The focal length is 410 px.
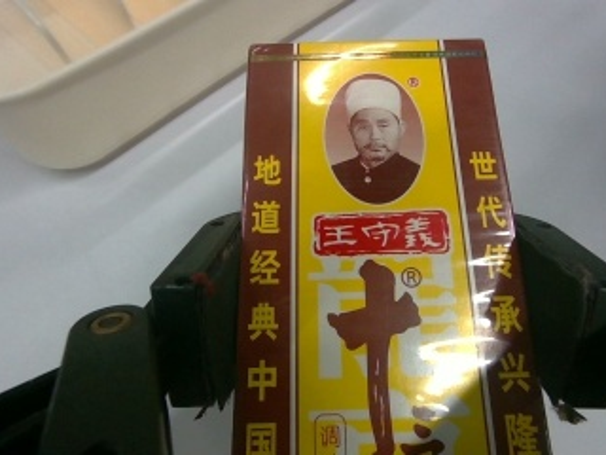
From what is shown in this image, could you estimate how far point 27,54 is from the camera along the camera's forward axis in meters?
0.213

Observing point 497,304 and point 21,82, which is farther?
point 21,82

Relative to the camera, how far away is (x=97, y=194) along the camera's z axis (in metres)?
0.175

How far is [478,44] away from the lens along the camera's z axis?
0.085 meters

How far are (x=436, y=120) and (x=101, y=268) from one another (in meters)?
0.134

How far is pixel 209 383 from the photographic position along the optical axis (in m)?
0.065

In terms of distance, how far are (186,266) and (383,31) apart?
0.652 feet

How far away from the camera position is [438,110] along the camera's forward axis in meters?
0.081

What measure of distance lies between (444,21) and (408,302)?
20.6cm

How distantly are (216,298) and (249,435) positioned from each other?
22mm

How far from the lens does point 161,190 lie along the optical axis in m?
0.175

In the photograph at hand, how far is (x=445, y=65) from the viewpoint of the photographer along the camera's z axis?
0.084 m

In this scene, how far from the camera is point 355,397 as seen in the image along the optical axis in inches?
2.58

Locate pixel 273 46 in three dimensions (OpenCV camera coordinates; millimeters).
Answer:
(-6, -39, 88)

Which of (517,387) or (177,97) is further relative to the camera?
(177,97)

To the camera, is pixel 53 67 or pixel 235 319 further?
pixel 53 67

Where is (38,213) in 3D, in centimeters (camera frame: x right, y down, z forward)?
(-10.5, -0.6, 17.2)

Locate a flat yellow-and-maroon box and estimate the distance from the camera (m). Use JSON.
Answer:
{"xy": [375, 264], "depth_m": 0.073}
